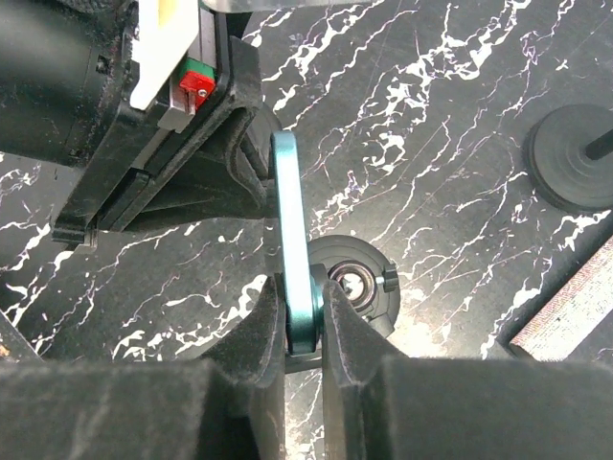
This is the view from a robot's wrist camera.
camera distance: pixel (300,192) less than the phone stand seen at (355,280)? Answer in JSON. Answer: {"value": true}
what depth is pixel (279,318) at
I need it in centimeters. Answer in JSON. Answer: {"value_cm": 10.5}
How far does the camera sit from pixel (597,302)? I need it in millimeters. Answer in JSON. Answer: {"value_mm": 338}
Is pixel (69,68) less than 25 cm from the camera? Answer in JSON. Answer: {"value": true}
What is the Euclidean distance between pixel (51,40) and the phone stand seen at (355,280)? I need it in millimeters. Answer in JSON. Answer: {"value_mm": 315}
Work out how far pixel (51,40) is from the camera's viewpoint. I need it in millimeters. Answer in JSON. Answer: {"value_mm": 103}
